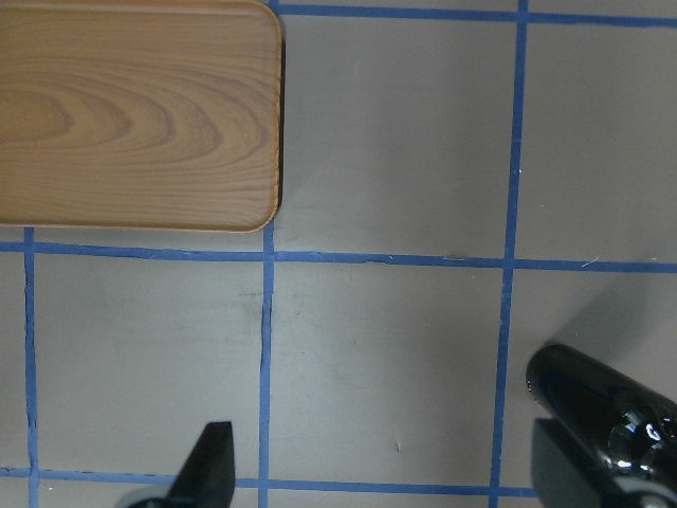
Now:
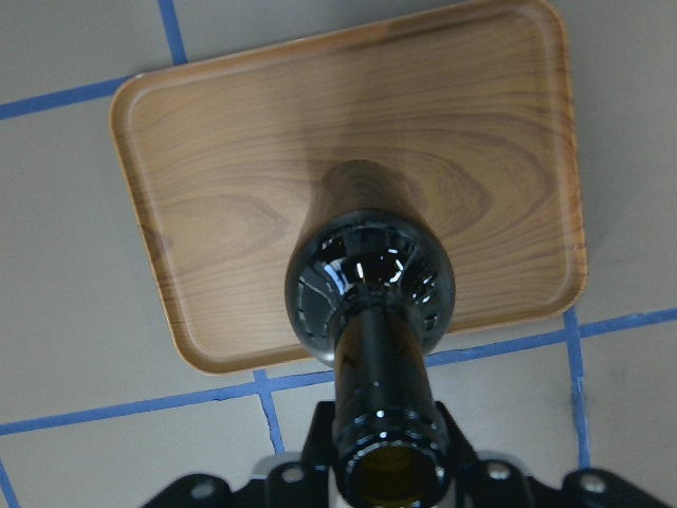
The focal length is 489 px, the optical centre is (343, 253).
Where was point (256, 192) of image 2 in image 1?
[56, 96]
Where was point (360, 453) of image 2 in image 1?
moved
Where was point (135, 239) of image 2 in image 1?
out of view
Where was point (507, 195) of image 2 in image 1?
[233, 138]
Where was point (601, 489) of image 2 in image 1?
on the gripper
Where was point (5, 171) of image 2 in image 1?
out of view
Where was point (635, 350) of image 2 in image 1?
[313, 280]
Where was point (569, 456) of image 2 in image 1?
[254, 357]
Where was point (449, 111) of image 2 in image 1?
[201, 70]
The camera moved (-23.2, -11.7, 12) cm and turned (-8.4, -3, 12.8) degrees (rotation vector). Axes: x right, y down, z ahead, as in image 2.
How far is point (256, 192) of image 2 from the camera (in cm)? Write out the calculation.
In image 1: (56, 96)
Lens distortion: small
Corrected for the turn = (56, 96) rotated by (8.4, 3, -12.8) degrees = (41, 87)
Disparity in x = 41 - 256 = -215 px
Pixels from centre = 41 - 343 = -302 px
Depth = (focal length × move right - pixels from centre × move ahead) / disparity = (489 × (-23.2) - (-302) × 12) / (-215) = (-11344.8 - (-3624)) / (-215) = -7720.8 / (-215) = 35.9 cm
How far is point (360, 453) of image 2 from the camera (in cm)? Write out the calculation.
In image 1: it moved, so can't triangulate
Depth by eye ≈ 12.0 cm
